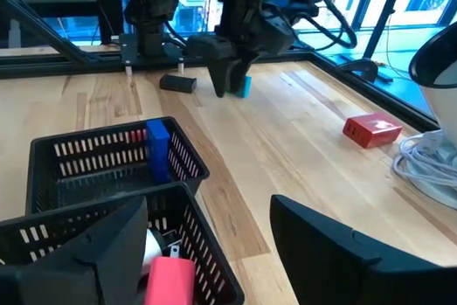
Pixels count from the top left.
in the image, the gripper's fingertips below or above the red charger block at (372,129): below
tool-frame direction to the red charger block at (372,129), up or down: down
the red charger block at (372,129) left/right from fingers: right 23.6 centimeters
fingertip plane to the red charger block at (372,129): 26.9 centimeters
